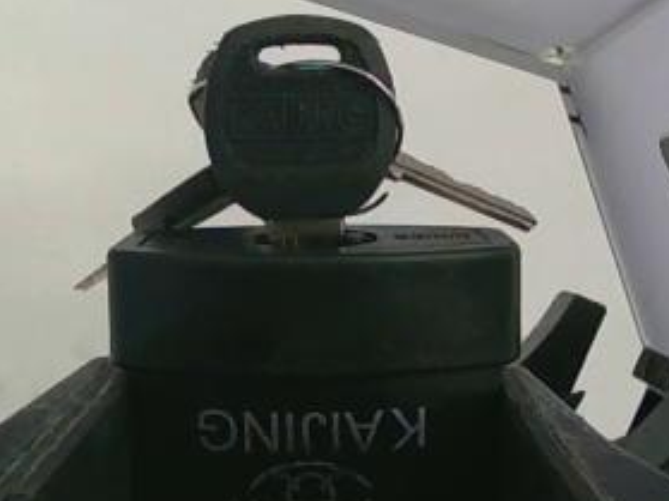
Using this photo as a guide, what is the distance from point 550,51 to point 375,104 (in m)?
0.74

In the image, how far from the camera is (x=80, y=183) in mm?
440

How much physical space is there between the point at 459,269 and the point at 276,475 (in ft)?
0.12

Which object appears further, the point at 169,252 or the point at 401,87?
the point at 401,87

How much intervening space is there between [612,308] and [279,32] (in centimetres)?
60.7

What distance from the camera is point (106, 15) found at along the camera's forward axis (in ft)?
1.61

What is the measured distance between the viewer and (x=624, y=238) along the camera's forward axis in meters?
0.80

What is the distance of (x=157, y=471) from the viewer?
4.99 inches

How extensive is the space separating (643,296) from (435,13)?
11.55 inches

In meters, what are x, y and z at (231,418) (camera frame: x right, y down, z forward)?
(-0.014, 0.022, 0.124)

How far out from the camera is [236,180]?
0.13m

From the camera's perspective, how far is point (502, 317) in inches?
5.10

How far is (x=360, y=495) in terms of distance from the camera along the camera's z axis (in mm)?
126

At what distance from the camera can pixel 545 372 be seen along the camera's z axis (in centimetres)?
25.4

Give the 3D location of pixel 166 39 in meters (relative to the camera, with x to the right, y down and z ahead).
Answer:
(-0.091, -0.114, 0.513)

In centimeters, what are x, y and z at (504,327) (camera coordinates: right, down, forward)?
(2.4, 1.1, 13.0)

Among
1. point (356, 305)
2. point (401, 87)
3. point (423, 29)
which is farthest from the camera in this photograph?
point (423, 29)

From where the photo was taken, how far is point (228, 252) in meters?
0.13

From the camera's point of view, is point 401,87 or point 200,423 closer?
point 200,423

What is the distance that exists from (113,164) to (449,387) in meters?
0.36

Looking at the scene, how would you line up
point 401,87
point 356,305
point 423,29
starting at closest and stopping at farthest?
point 356,305
point 401,87
point 423,29
